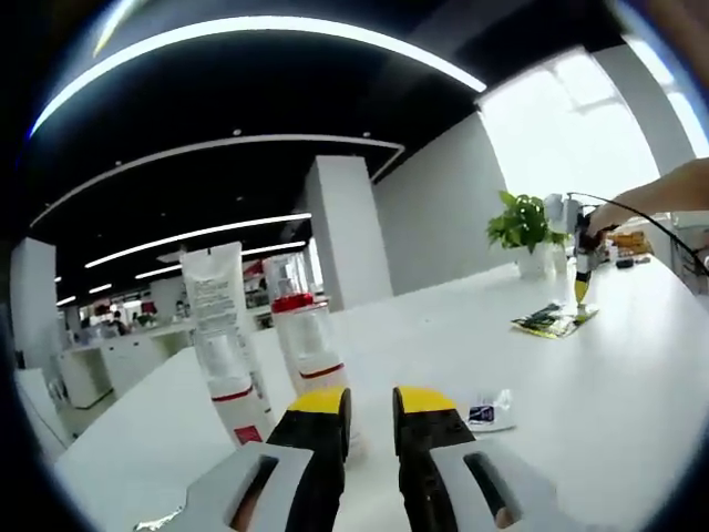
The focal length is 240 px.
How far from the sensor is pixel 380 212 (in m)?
3.969

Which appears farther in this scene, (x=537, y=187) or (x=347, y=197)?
(x=347, y=197)

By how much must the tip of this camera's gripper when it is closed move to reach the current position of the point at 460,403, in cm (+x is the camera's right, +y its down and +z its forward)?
(9.1, 6.6, 6.3)

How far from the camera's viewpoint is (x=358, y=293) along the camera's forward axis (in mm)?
2833

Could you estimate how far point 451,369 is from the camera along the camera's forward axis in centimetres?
26.3

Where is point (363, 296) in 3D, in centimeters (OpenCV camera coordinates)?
(-2.5, 19.4, 285.8)

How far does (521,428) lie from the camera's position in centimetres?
12.2

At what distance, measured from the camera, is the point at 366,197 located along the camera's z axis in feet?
9.796

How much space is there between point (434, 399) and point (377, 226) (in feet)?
9.939

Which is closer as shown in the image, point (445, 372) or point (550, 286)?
point (445, 372)

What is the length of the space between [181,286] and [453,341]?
4799mm

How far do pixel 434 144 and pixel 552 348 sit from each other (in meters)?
3.194

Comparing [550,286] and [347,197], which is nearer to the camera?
[550,286]

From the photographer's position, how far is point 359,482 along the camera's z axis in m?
0.116

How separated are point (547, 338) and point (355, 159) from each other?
326.8cm

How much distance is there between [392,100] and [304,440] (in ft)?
9.925

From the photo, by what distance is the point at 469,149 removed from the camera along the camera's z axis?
2.259m

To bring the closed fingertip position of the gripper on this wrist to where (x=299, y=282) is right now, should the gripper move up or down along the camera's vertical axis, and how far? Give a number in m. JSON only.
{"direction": "up", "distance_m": 0.049}

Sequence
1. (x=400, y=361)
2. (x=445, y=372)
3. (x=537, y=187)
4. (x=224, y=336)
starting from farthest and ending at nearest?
(x=537, y=187) → (x=400, y=361) → (x=445, y=372) → (x=224, y=336)

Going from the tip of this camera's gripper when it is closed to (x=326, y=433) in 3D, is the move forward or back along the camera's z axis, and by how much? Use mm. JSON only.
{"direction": "back", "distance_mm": 55}

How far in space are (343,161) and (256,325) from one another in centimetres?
233.0

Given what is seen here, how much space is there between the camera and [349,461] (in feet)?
0.453

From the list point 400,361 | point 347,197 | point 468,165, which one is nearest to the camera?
point 400,361

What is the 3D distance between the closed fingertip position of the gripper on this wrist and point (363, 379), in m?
0.187

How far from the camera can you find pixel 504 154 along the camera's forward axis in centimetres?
190.9

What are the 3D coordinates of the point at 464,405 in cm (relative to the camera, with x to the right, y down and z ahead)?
(9.2, 11.5, 18.2)

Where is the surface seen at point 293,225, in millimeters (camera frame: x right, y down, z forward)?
(-1557, -1173, 4764)
